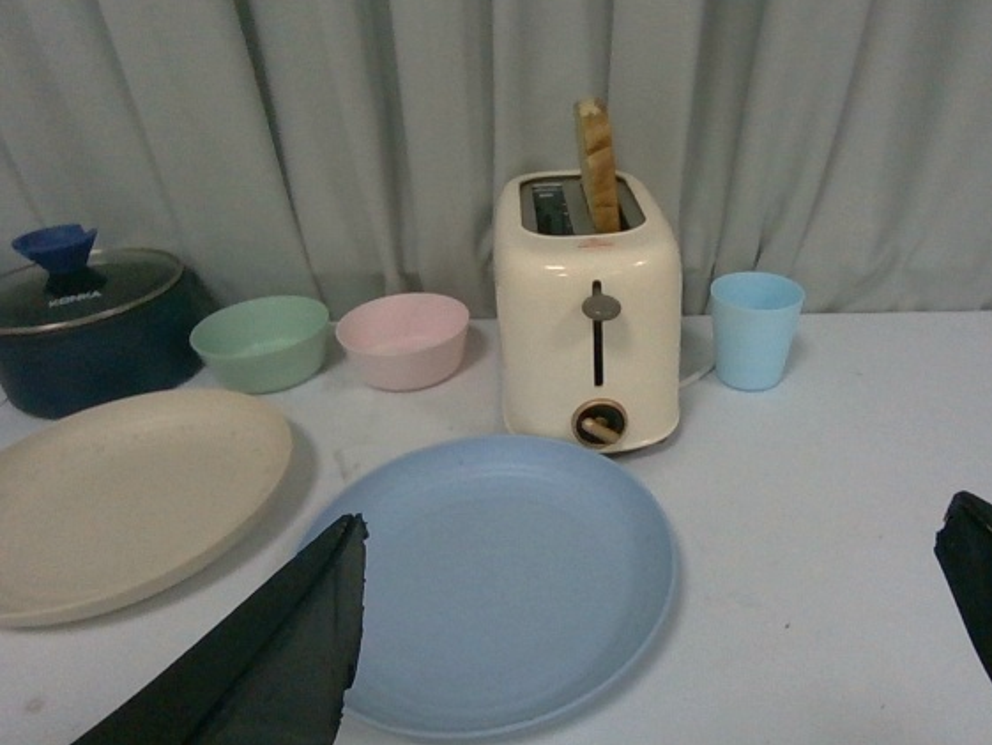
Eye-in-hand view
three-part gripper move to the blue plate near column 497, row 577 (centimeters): 5 to the left, 26 down, 23 forward
